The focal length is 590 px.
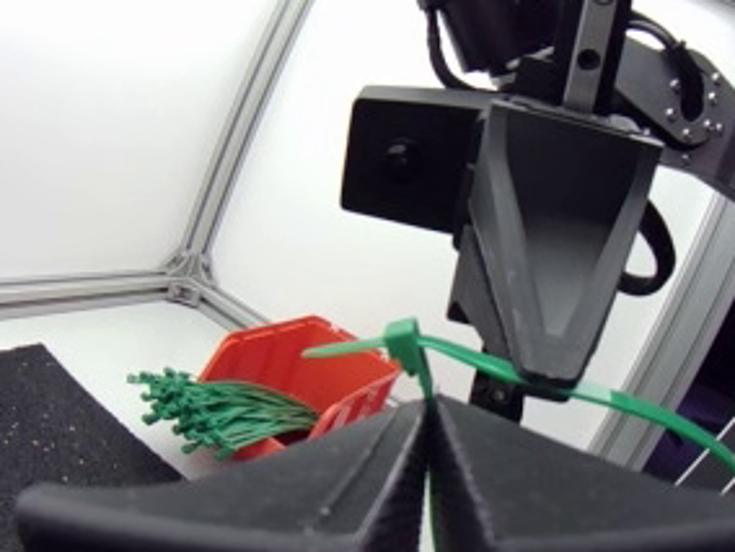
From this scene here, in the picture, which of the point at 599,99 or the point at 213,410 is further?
the point at 213,410

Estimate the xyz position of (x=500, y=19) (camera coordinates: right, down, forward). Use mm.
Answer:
(55, -109, 228)

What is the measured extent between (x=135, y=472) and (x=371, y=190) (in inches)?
16.75

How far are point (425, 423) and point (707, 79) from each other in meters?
0.22

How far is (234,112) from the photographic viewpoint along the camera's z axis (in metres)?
0.92

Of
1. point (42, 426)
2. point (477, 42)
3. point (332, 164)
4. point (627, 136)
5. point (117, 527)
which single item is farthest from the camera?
point (332, 164)

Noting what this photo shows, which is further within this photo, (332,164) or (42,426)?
(332,164)

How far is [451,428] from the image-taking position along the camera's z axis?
3.34 inches

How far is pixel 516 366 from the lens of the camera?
104 mm

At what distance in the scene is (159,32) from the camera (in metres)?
0.72

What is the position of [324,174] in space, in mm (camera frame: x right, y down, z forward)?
(-67, -154, 892)

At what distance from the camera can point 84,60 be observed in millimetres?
638

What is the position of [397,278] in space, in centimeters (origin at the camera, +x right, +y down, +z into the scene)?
(4.3, 0.4, 85.5)

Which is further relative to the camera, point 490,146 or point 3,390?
point 3,390

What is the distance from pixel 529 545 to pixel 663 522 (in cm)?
1.2

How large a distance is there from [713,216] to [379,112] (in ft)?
2.02

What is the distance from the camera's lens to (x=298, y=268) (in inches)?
36.21

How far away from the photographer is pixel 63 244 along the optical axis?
2.443 feet

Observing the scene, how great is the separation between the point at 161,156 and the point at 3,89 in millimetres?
305

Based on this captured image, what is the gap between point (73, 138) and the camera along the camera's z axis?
2.241 feet

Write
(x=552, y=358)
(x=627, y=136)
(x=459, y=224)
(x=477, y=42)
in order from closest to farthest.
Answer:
(x=552, y=358), (x=627, y=136), (x=459, y=224), (x=477, y=42)

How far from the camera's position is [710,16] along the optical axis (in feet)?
2.12

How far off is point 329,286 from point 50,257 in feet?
1.38
